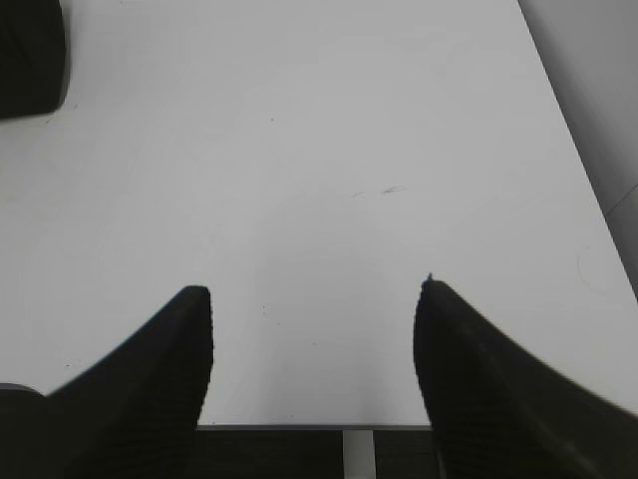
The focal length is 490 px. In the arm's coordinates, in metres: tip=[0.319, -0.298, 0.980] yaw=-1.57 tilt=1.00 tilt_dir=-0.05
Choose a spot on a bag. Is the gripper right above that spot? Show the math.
Bag: pixel (30, 55)
Spot straight below the gripper: (292, 439)
Gap right in the picture: about -0.180 m
Gap up in the picture: about 0.234 m
Picture right, in the arm's axes = (cos(yaw), sin(yaw)) = (cos(-1.57), sin(-1.57)) = (0.001, -1.000)
Picture up, in the arm's axes = (-sin(yaw), cos(yaw)) = (1.000, 0.001)
Move = gap right * picture right + gap up * picture up = -0.180 * (0.001, -1.000) + 0.234 * (1.000, 0.001) = (0.234, 0.180) m
Goal = tip + move = (0.319, -0.298) + (0.234, 0.180) = (0.553, -0.118) m
Distance to move = sqrt(0.234^2 + 0.180^2) = 0.295 m
Lined up (within 0.02 m)? 0.295 >= 0.02, so no
